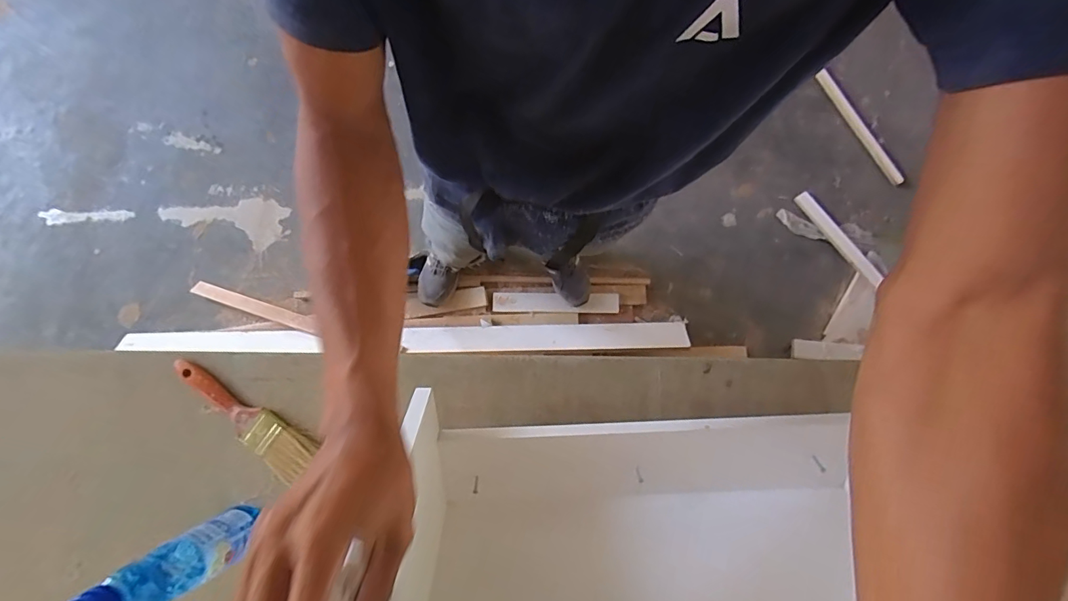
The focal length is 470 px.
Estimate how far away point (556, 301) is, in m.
1.39
